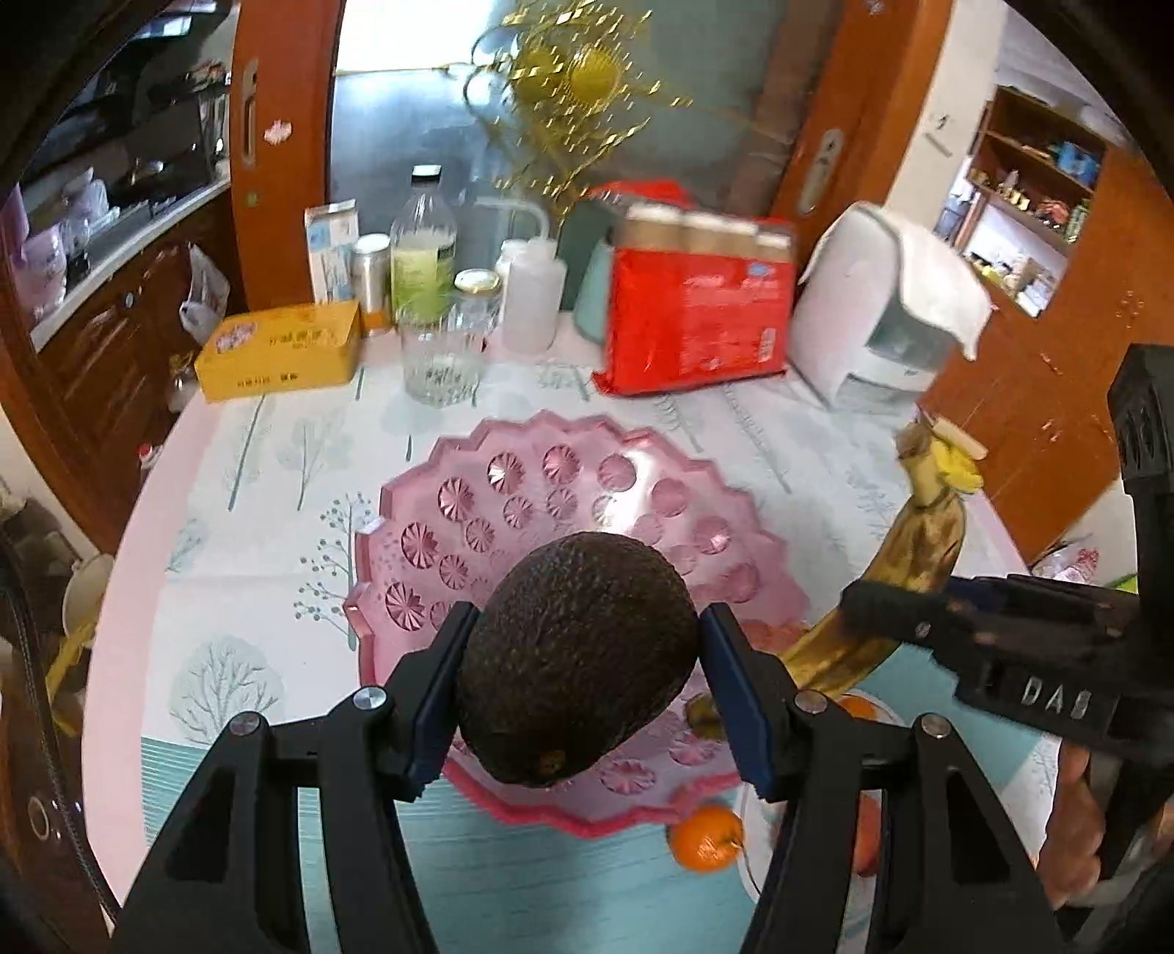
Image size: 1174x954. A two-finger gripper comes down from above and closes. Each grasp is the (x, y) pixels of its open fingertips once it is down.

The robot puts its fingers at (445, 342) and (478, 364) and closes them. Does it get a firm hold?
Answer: Yes

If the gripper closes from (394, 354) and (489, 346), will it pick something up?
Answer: Yes

